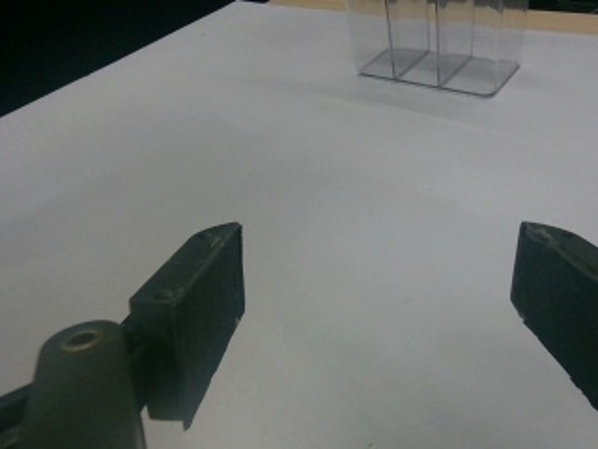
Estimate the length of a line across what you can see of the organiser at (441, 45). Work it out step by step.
True size ≈ 13.1 cm
Opposite edges: (354, 48), (520, 48)
Apparent size = 520 − 354 = 166 px
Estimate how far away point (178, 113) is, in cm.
37.0
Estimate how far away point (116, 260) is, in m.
0.247
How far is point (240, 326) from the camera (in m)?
0.198
